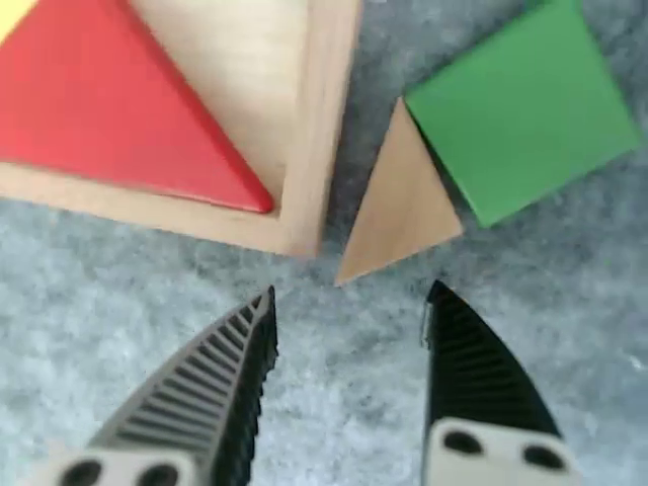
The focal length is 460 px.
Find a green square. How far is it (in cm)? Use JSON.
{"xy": [522, 107], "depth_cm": 9.9}
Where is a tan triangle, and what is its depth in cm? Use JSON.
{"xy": [397, 207], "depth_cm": 11.4}
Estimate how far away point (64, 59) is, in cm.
11.2
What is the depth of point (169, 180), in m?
0.119
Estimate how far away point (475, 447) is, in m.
0.074
